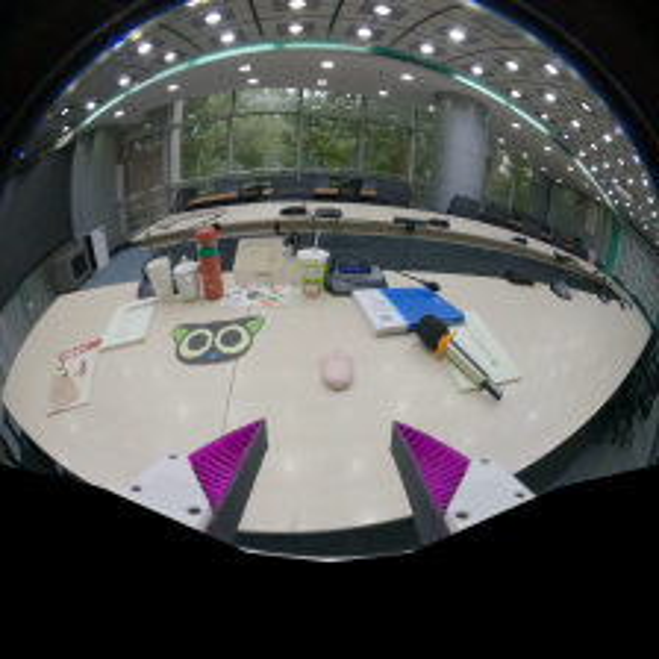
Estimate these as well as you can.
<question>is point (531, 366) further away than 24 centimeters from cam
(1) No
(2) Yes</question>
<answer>(2) Yes</answer>
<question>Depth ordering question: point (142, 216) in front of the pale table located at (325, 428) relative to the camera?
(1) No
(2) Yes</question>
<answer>(1) No</answer>
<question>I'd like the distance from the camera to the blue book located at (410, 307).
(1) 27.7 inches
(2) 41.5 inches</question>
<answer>(1) 27.7 inches</answer>
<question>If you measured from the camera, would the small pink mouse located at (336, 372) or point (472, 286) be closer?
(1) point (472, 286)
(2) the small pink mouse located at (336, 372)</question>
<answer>(2) the small pink mouse located at (336, 372)</answer>
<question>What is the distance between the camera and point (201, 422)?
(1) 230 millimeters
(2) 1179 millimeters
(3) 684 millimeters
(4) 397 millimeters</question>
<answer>(4) 397 millimeters</answer>
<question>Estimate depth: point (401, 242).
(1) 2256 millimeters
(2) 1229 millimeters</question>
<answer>(1) 2256 millimeters</answer>
